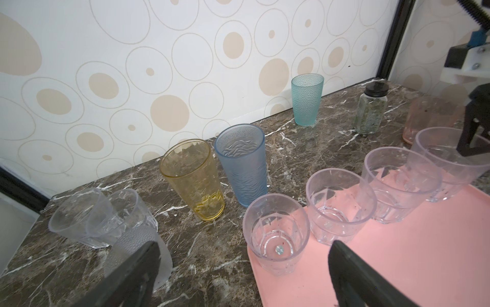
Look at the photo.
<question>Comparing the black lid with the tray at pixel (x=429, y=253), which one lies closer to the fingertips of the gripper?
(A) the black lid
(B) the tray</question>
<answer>B</answer>
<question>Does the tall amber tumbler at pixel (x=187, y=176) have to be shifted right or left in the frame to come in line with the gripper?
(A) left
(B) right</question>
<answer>B</answer>
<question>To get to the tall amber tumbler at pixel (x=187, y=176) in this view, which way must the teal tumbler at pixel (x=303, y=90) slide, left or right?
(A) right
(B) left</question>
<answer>B</answer>
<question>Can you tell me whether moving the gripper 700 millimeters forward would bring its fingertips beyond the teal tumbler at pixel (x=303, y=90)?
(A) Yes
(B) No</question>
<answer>A</answer>
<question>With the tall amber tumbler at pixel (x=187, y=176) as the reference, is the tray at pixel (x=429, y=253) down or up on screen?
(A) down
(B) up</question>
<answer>A</answer>
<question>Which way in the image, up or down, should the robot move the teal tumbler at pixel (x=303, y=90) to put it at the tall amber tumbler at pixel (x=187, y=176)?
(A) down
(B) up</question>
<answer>A</answer>
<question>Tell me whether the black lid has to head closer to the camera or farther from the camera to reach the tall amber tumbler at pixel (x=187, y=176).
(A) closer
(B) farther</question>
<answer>A</answer>
